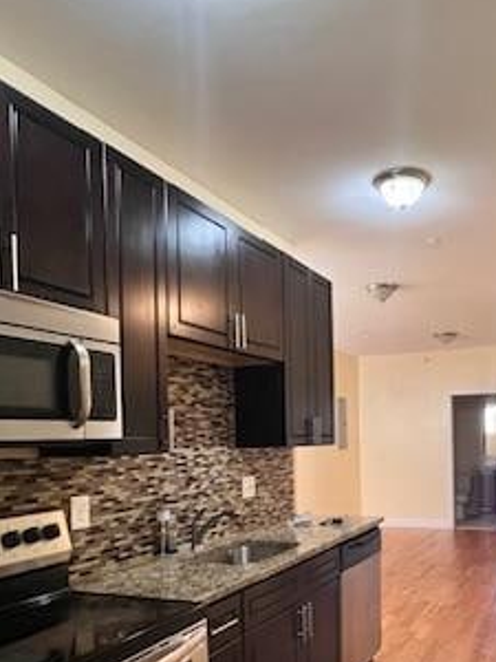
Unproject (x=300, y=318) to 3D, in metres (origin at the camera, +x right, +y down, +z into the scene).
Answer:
(0.32, -0.04, 3.44)

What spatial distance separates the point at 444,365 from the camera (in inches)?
328

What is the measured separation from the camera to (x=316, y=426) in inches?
137

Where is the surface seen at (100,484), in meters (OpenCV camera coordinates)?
(-0.56, 0.62, 2.39)

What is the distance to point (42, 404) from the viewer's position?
1.77 m

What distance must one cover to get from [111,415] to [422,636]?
2.98m

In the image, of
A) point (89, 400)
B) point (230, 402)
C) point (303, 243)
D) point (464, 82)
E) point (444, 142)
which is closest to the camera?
point (89, 400)

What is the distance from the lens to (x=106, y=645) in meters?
1.45

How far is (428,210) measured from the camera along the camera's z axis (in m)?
3.59

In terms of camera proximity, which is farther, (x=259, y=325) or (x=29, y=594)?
(x=259, y=325)

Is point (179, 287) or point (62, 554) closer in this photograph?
point (62, 554)

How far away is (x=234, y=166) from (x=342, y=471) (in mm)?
5584

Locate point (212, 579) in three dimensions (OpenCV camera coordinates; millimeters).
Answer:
(-126, 908, 2087)

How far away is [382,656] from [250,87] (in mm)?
3181

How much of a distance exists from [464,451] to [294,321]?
7247 mm

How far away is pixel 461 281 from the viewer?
16.6 feet

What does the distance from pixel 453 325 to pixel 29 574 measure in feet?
19.1

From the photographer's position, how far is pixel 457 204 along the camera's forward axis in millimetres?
3450

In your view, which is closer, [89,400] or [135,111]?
[89,400]

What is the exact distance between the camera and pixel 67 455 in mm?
2181

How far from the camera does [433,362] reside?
8438 mm

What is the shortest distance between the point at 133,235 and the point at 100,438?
78 centimetres

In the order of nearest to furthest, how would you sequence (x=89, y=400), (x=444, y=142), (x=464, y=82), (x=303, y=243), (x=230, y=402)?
(x=89, y=400)
(x=464, y=82)
(x=444, y=142)
(x=230, y=402)
(x=303, y=243)
